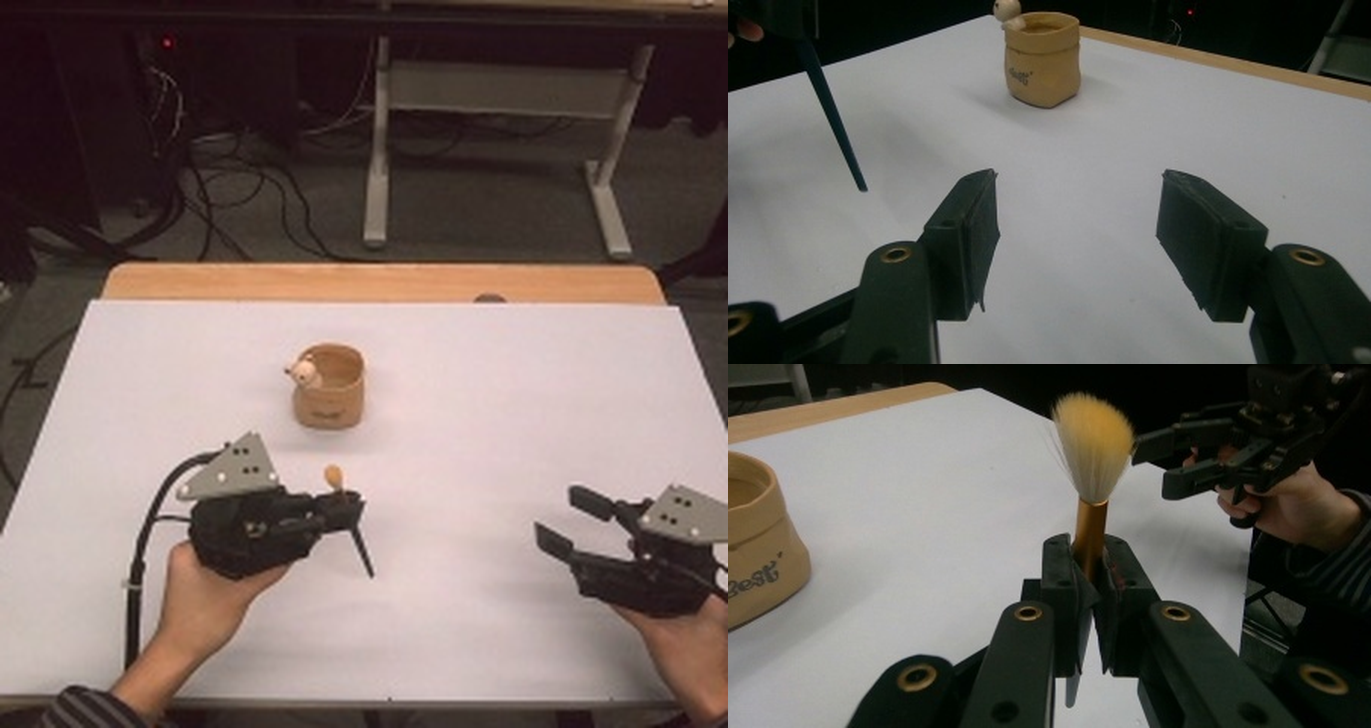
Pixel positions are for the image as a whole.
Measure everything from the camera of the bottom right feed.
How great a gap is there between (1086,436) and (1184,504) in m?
0.392

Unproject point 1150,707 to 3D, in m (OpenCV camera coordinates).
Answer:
(0.022, 0.036, 0.073)

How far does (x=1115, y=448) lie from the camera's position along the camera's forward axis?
80mm

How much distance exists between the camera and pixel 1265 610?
1.232 meters

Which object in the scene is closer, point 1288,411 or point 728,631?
point 728,631

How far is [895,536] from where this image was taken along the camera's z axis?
27.9 centimetres

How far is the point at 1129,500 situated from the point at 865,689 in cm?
33.4

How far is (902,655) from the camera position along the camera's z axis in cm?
20.5

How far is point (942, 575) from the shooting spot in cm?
25.9

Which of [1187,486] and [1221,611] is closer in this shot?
[1187,486]

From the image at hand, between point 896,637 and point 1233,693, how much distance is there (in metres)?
0.210

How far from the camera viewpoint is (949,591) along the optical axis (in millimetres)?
249

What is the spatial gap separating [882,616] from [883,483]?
163 millimetres

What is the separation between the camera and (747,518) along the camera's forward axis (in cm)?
16.8

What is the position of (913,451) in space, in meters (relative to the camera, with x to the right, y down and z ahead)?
(-0.159, -0.111, 0.383)

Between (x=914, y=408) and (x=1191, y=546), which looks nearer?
(x=1191, y=546)

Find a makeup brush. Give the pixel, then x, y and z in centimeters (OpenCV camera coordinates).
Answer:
(1094, 448), at (1.1, -2.4, 7.9)

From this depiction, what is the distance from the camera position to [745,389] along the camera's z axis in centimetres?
153.4
